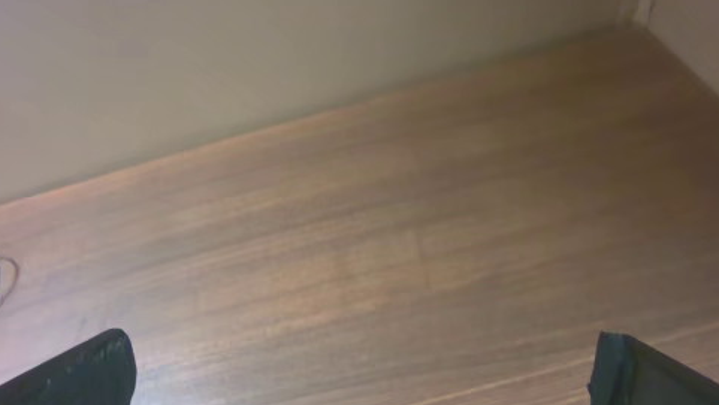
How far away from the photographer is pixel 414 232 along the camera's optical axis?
65.6 cm

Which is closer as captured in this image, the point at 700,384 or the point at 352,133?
the point at 700,384

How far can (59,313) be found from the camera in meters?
0.698

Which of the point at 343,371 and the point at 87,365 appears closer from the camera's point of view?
the point at 87,365

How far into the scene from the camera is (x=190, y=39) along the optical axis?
27.73 inches

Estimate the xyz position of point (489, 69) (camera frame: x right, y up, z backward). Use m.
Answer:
(0.224, 0.229, -0.817)

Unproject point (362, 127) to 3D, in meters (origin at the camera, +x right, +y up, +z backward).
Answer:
(0.006, 0.124, -0.794)

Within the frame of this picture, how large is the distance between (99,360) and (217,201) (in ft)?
2.303

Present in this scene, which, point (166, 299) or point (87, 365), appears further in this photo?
point (166, 299)

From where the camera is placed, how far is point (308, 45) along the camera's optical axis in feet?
2.464

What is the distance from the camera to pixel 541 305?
0.563m

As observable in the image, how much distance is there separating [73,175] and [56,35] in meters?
0.284

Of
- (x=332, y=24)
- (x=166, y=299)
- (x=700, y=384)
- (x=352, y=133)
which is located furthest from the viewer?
(x=352, y=133)

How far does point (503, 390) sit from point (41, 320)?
0.625m

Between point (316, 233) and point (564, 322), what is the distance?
336mm

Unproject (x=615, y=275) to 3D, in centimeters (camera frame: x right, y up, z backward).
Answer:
(30.1, -8.6, -56.5)

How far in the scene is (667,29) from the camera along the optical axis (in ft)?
2.487

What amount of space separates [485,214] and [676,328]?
249 millimetres

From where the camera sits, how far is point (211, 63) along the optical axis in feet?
2.436

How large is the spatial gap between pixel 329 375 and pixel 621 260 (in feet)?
1.214

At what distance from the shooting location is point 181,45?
71.0 cm

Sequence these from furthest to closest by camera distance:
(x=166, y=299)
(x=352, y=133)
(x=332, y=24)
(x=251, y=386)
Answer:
1. (x=352, y=133)
2. (x=332, y=24)
3. (x=166, y=299)
4. (x=251, y=386)

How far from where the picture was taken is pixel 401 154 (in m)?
0.743
